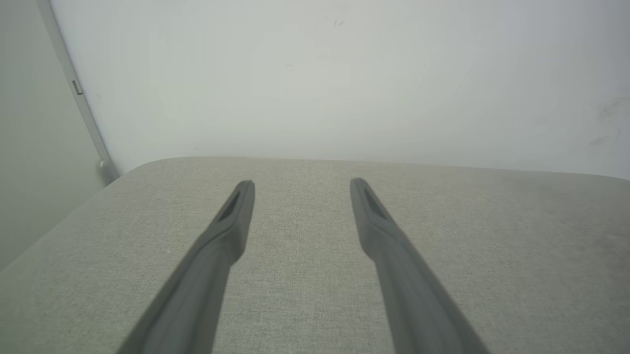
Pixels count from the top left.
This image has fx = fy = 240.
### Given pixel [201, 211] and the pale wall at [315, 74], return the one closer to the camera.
Pixel [201, 211]

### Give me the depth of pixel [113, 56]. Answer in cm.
58.4 centimetres

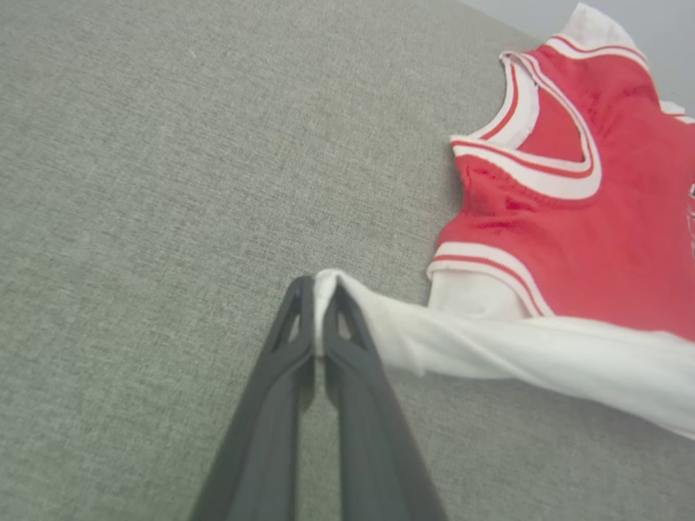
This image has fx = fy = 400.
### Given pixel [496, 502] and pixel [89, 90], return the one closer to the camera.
Pixel [496, 502]

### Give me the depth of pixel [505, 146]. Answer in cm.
23.0 centimetres

